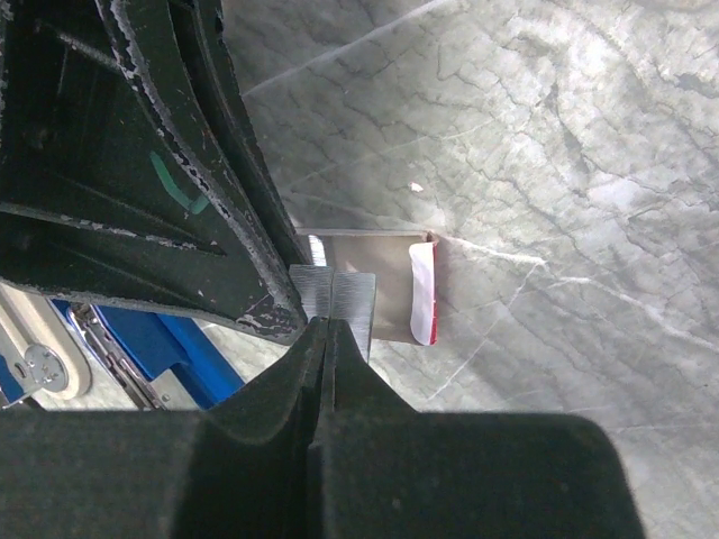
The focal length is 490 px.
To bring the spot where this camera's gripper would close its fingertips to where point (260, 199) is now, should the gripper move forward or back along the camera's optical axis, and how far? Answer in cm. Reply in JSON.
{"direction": "back", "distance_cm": 2.3}

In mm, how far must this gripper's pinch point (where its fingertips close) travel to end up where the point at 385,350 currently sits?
44

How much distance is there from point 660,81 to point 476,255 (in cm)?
6.9

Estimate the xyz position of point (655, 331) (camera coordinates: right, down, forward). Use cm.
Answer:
(9.2, 1.9, 15.3)

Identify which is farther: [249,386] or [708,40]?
[708,40]

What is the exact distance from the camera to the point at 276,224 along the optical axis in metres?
0.132

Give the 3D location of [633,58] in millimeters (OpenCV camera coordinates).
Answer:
(72, -56, 130)

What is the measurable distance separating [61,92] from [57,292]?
48 millimetres

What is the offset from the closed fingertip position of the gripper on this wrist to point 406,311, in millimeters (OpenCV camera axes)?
(26, -3, 24)

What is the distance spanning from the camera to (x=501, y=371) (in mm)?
174

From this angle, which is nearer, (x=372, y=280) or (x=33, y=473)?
(x=33, y=473)

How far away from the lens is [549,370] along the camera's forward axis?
0.168 metres

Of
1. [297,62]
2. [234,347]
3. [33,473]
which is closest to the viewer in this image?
[33,473]

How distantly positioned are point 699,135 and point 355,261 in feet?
0.350

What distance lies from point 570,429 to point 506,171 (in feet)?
0.418

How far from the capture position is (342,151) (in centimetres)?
16.4

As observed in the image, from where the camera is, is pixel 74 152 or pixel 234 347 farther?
pixel 234 347

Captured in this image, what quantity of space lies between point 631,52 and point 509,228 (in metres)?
0.057

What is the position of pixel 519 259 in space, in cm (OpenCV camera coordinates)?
(5.1, -0.3, 15.8)

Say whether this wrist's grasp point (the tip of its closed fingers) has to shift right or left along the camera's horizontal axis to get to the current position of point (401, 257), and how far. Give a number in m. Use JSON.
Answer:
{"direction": "right", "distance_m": 0.024}

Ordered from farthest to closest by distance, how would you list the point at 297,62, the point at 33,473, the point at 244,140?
the point at 297,62, the point at 244,140, the point at 33,473

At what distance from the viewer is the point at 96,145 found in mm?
106

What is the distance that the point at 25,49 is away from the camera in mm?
84

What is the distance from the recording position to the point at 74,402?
26.3cm

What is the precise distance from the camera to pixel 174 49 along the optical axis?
9.2 cm

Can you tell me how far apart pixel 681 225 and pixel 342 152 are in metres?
0.104

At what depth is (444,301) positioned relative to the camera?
172mm
